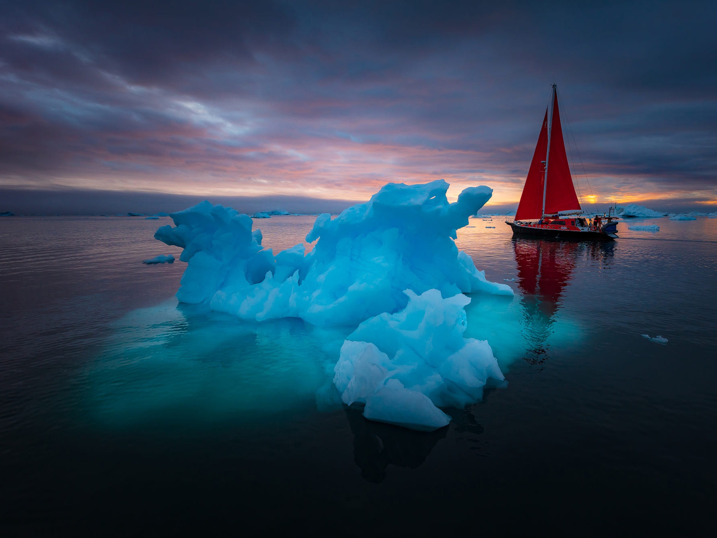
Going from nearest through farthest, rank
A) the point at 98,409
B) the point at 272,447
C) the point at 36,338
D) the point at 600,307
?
the point at 272,447 → the point at 98,409 → the point at 36,338 → the point at 600,307

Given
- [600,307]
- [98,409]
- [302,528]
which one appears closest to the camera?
[302,528]

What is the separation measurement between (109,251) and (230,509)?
3469cm

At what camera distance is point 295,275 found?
13.3m

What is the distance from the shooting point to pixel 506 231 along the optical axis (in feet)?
224

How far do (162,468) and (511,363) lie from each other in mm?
7201

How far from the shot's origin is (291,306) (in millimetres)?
12064

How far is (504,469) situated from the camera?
4460mm

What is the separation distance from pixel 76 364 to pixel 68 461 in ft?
13.6

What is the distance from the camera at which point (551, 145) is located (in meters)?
43.3

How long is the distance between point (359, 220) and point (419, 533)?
967 centimetres

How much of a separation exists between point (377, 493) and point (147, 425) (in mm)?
4071

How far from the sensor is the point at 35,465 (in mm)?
4785

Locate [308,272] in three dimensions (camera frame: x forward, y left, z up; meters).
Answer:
(13.51, 2.02, -0.14)

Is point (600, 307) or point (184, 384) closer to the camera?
point (184, 384)

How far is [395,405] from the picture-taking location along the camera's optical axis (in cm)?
555

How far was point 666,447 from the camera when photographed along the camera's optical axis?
4805 mm

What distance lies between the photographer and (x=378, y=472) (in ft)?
14.8

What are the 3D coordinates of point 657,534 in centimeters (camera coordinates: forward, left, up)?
(351, -335, -296)

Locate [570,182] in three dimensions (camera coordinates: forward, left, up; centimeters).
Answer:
(4340, -2906, 1175)

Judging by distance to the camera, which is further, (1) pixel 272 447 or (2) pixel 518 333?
(2) pixel 518 333

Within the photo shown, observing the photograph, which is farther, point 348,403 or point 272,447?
point 348,403

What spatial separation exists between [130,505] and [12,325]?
35.0 feet
